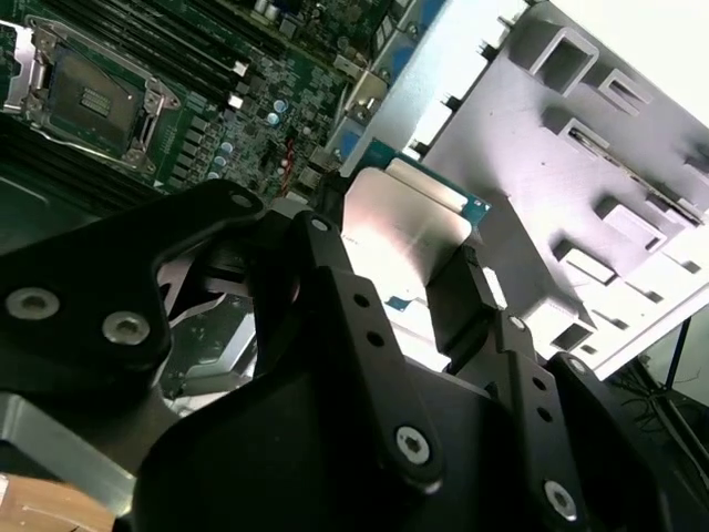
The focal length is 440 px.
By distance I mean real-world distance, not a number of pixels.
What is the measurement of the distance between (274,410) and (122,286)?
0.033m

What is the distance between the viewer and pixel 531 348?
11.2 centimetres

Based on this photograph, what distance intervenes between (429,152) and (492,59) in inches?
2.93

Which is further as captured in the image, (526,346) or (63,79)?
(63,79)

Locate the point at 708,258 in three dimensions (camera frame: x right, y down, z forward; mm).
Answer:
(310, -4, 379)

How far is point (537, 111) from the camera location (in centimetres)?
30.8

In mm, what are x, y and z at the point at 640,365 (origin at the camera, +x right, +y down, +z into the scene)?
(847, 299, 1280)

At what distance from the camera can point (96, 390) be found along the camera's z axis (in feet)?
0.198

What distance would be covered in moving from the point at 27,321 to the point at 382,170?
107 millimetres

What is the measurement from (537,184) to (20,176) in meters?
0.397

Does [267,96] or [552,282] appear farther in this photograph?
[267,96]

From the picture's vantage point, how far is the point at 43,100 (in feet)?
0.975

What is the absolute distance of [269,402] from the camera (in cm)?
6.8

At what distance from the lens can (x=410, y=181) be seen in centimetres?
14.7

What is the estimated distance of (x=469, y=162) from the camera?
1.085 feet

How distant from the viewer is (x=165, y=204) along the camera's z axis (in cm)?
9.6

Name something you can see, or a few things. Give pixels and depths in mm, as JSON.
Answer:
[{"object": "cpu", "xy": [401, 235], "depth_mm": 147}]

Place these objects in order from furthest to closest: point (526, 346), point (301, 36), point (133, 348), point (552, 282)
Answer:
point (301, 36)
point (552, 282)
point (526, 346)
point (133, 348)
